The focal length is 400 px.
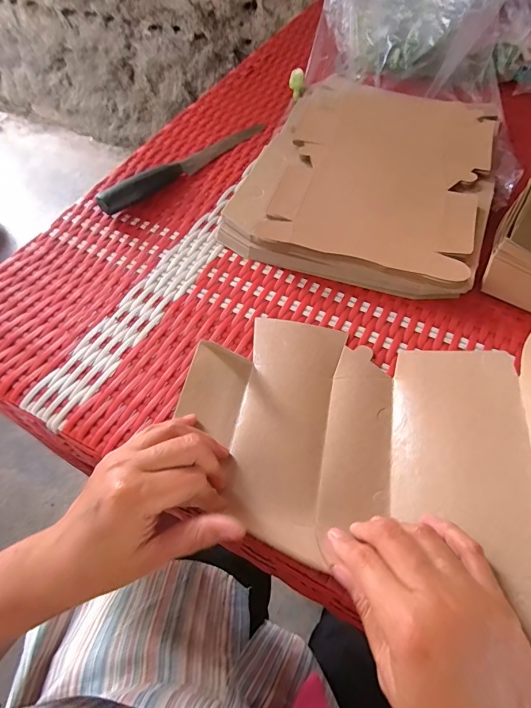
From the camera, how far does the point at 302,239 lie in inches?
15.04

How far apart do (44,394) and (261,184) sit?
0.985 ft

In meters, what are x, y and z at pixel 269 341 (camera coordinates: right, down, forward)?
(0.004, -0.012, 0.352)

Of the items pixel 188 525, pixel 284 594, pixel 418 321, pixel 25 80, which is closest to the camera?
pixel 188 525

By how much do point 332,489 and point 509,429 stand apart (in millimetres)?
130

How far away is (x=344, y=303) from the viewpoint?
378 millimetres

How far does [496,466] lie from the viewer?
26.7 centimetres

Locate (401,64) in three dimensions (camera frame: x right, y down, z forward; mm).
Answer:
(195, -416, 569)

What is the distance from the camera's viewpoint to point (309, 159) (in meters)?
0.453

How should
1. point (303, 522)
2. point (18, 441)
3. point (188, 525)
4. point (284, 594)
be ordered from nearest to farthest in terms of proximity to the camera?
point (188, 525) → point (303, 522) → point (284, 594) → point (18, 441)

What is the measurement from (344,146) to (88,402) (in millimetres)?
392

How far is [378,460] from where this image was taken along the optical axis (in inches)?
11.64

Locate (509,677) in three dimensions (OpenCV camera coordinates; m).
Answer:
(0.108, 0.143, 0.175)

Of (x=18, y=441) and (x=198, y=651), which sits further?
(x=18, y=441)

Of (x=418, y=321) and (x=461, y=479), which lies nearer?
(x=461, y=479)

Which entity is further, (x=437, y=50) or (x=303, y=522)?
(x=437, y=50)

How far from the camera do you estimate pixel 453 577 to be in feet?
0.659

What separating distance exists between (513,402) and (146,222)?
1.286 ft

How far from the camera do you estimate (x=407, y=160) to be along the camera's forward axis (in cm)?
44.5

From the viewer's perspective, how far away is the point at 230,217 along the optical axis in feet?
1.320

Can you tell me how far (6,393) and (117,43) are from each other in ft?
5.614

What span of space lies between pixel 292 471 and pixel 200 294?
0.627 ft

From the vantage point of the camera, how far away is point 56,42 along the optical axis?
5.304 feet
